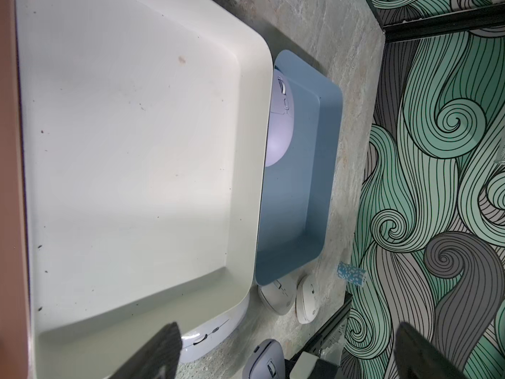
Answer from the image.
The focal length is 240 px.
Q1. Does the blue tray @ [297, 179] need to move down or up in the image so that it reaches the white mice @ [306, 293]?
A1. down

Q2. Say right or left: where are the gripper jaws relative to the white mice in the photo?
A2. left

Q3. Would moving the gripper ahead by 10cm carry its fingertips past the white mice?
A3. no

